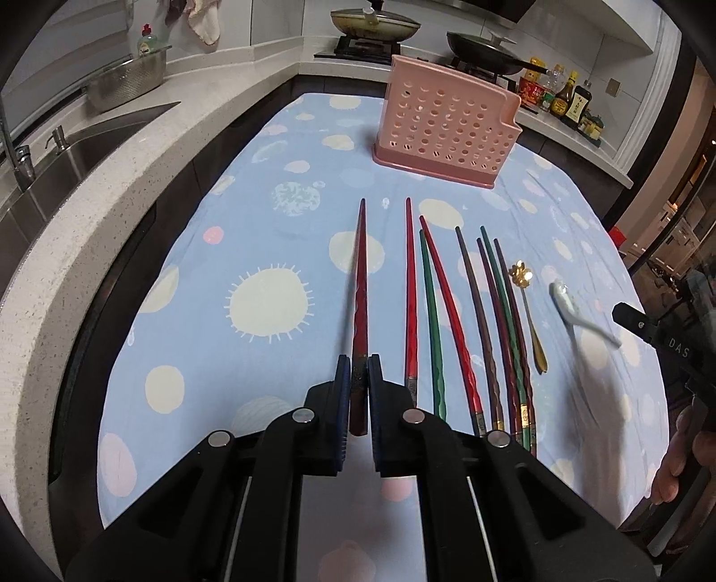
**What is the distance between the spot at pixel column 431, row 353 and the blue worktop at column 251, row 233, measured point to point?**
~0.184 m

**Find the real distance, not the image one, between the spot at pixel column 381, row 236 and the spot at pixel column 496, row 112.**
~0.221 m

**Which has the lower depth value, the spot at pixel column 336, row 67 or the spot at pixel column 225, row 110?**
the spot at pixel column 225, row 110

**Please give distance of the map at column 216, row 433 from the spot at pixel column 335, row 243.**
I'd need a view that shows the map, and this one doesn't.

